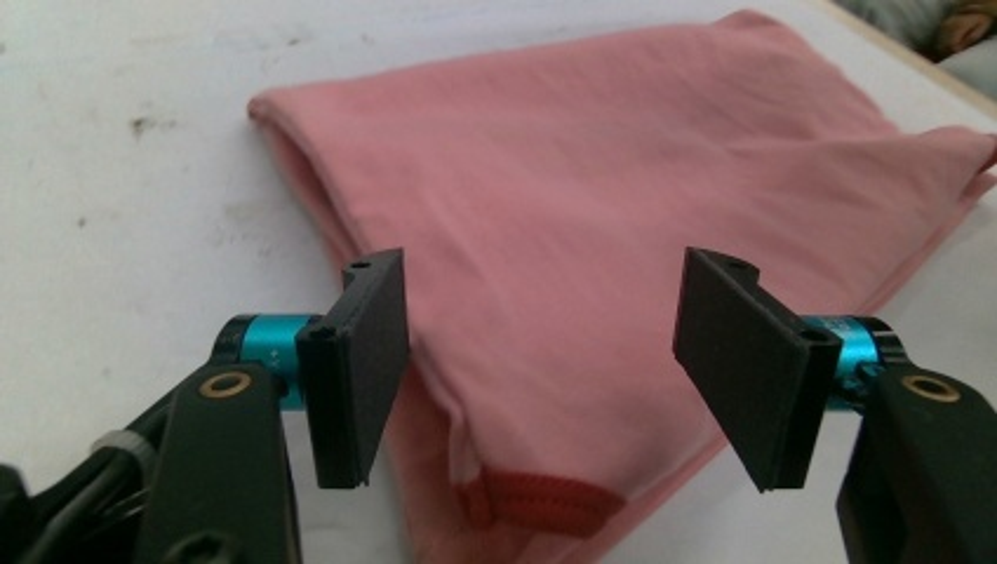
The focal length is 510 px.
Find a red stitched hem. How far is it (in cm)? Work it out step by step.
Pixel: (542, 499)
Edges: (458, 495), (620, 511)
Size in pixels = sqrt((620 - 458)**2 + (511 - 495)**2) = 163 px
Real size ~ 3.3 cm
Depth = focal length * real size / size in pixels = 510 * 3.3 / 163 = 10.3 cm
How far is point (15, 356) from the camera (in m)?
0.117
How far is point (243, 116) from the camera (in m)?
0.182
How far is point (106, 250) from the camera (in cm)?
13.8
